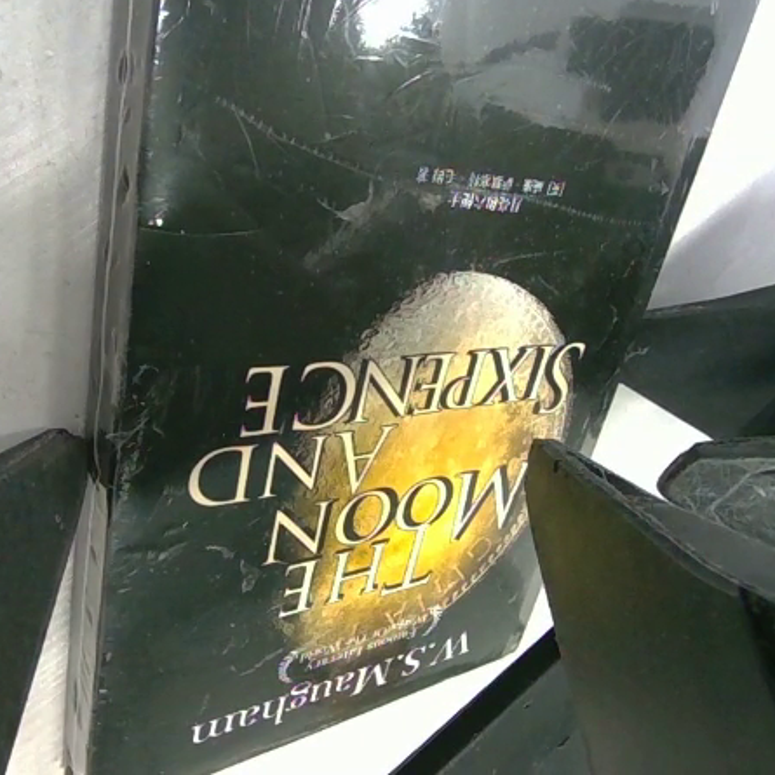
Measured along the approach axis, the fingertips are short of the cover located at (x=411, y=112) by 4.5 cm.
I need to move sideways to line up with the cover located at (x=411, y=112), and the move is 2.0 cm to the right.
